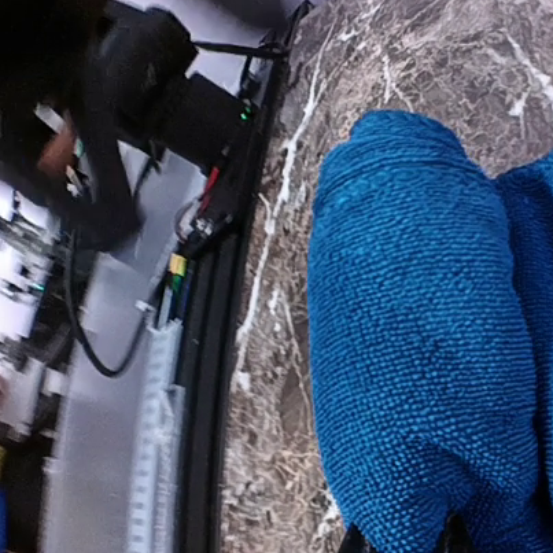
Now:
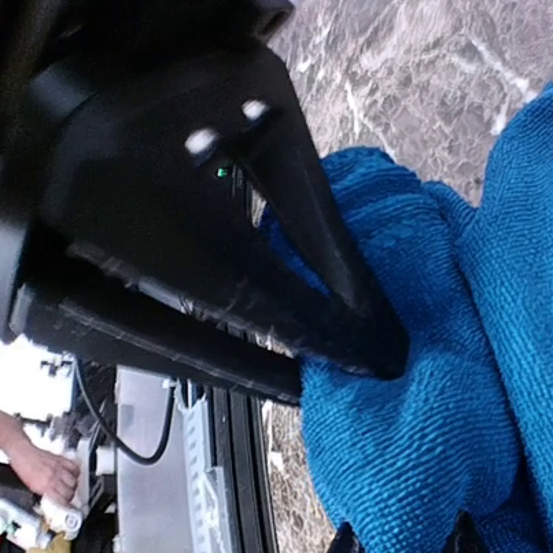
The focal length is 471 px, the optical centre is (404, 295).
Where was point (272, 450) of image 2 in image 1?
[240, 370]
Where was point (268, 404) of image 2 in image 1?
[245, 326]
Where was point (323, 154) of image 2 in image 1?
[350, 113]
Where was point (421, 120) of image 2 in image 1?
[449, 95]
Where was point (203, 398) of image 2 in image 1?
[177, 322]
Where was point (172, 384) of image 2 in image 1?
[146, 306]
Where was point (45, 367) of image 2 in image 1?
[12, 289]
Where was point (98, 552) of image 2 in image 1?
[28, 472]
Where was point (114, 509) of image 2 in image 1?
[51, 432]
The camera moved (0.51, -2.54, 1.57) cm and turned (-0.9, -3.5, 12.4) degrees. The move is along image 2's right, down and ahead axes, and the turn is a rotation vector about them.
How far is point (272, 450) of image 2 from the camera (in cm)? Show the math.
In image 1: (240, 370)
Lens distortion: too large to triangulate
Estimated depth ≈ 21.1 cm
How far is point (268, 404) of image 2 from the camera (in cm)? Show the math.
In image 1: (245, 326)
Lens distortion: too large to triangulate
Estimated depth ≈ 22.2 cm
